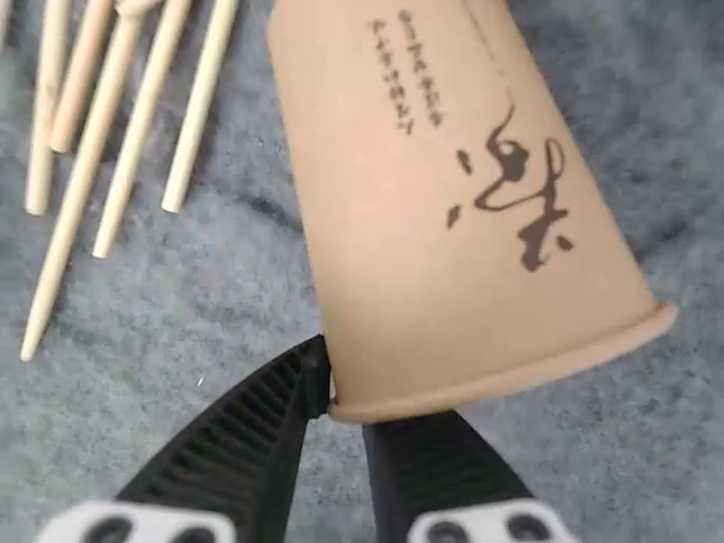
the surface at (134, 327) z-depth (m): 0.179
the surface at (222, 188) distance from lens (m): 0.165
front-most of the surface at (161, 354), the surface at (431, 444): surface at (431, 444)
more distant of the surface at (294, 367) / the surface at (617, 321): surface at (294, 367)
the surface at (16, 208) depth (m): 0.168
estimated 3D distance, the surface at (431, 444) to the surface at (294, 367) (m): 0.040
